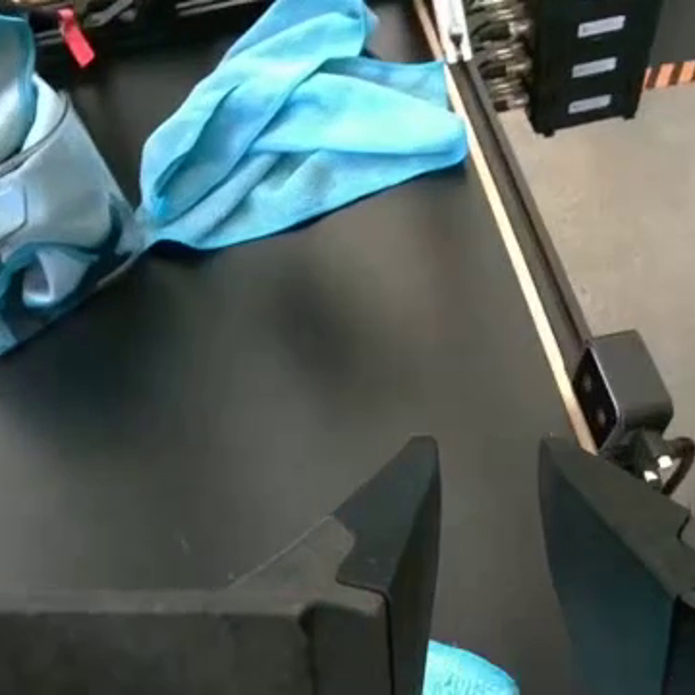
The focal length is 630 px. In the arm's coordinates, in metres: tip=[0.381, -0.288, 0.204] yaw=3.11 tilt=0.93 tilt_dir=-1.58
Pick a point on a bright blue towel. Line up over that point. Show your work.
Bright blue towel: pixel (309, 124)
Going straight down, the gripper lands at: (474, 645)
Error right in the picture: about -0.100 m
Error up in the picture: about 0.316 m
Picture right, in the arm's axes = (cos(yaw), sin(yaw)) = (cos(3.11), sin(3.11)) = (-1.000, 0.032)
Picture up, in the arm's axes = (-sin(yaw), cos(yaw)) = (-0.032, -1.000)
Move = error right * picture right + error up * picture up = -0.100 * (-1.000, 0.032) + 0.316 * (-0.032, -1.000) = (0.090, -0.319) m
Target = tip + move = (0.381, -0.288) + (0.090, -0.319) = (0.471, -0.607) m
Distance to move = sqrt(0.090^2 + (-0.319)^2) = 0.331 m
Lined up before moving (within 0.02 m)? 0.331 >= 0.02, so no
